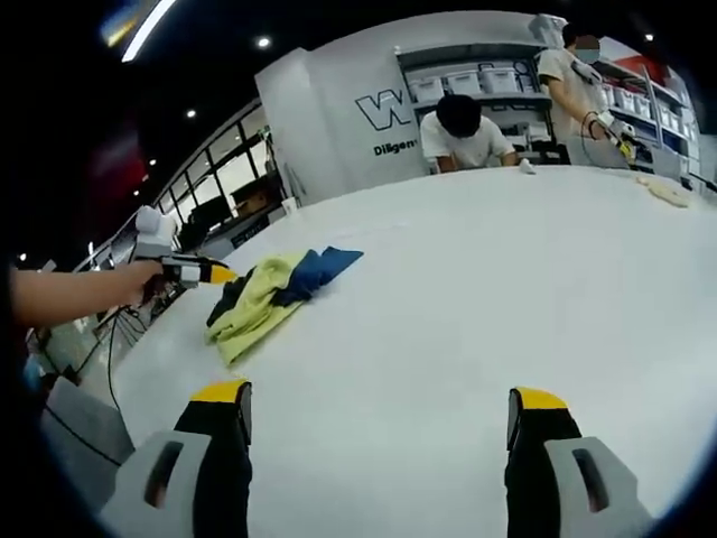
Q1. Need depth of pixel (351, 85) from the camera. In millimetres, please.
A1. about 2040 millimetres

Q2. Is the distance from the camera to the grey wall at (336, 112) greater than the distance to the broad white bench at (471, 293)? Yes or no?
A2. yes

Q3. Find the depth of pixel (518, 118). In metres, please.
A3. about 1.752 metres

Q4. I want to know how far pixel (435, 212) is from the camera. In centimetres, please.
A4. about 51.6 centimetres

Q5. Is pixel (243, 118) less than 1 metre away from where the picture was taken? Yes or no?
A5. no

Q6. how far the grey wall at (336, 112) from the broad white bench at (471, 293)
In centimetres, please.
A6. about 285.1 centimetres

